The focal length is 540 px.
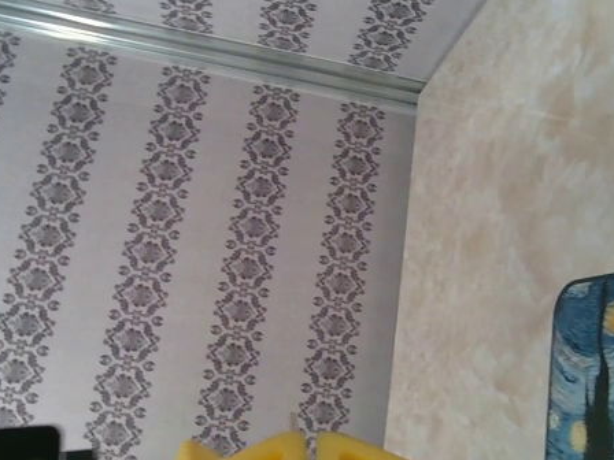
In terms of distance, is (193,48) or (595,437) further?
(193,48)

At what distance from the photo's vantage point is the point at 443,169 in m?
0.62

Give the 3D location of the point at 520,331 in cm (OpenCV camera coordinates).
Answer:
(15.6, 7.5, 39.0)

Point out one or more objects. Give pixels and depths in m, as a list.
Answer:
- key (293,419): 0.710 m

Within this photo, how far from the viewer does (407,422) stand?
0.59 metres

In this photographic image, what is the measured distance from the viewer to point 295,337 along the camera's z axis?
2.417 ft

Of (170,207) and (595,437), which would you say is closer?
(595,437)

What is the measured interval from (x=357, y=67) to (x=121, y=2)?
13.33 inches

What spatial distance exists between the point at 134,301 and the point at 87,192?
16.6 centimetres

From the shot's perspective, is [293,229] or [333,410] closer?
[333,410]

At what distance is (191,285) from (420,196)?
1.074 feet

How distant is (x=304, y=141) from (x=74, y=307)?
395 millimetres

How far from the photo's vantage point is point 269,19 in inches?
28.89

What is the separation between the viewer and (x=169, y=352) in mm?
709

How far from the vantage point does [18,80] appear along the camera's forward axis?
76.2 centimetres

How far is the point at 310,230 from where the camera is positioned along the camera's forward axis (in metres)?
0.78

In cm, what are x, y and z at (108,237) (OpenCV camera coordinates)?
(-26.8, 1.1, 73.2)

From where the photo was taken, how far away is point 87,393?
68.2 cm
